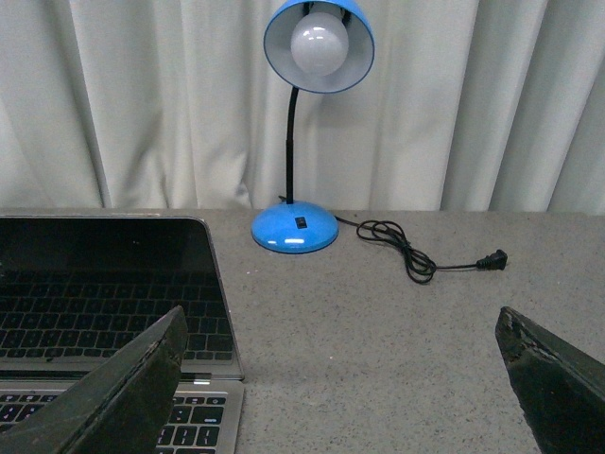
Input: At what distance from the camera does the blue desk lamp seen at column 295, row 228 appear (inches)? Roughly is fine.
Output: 22 inches.
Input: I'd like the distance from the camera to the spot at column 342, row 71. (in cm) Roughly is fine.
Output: 41 centimetres.
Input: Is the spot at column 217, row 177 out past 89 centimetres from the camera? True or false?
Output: False.
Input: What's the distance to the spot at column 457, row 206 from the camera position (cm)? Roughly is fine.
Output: 69 centimetres.
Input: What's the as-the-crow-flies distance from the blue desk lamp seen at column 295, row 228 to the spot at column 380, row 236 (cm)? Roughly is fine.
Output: 14 centimetres.
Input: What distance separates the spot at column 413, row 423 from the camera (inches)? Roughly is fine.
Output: 13 inches.
